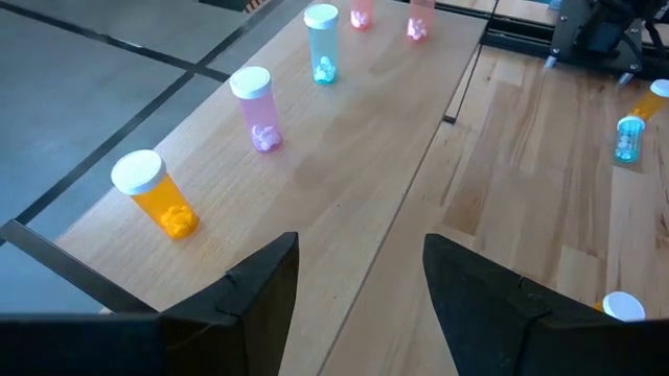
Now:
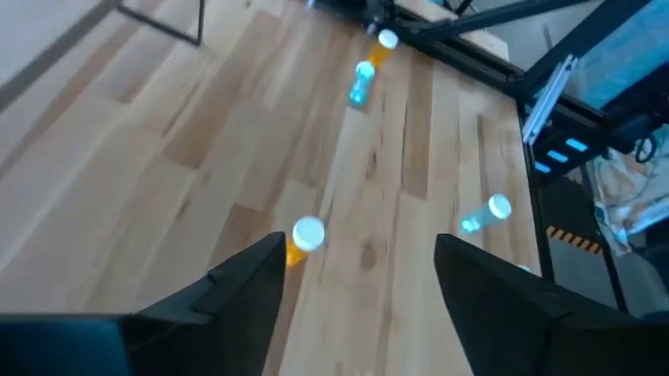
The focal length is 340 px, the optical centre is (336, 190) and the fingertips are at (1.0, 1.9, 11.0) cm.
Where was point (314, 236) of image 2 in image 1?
[631, 310]
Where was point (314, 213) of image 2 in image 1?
[601, 284]
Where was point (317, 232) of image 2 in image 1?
[633, 307]
